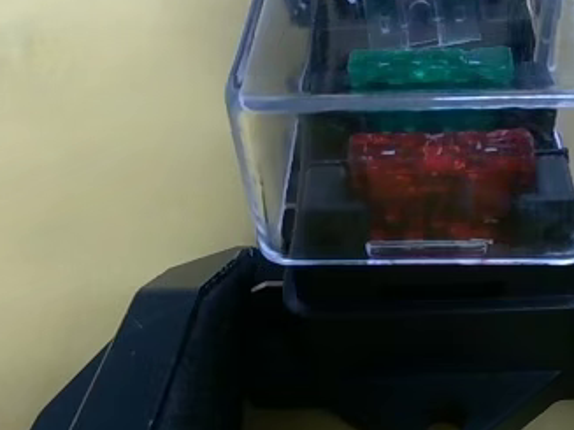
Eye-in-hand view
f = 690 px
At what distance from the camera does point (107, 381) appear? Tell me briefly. I'd estimate 67 millimetres.
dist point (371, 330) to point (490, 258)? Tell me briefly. That's roughly 16 millimetres.
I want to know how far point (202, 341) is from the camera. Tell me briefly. I'd estimate 74 millimetres.
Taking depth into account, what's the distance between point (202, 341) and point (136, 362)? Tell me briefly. They're about 8 millimetres apart.
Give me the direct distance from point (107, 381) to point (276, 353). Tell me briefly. I'd say 28 millimetres.
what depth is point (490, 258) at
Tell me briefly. Roughly 75 millimetres.
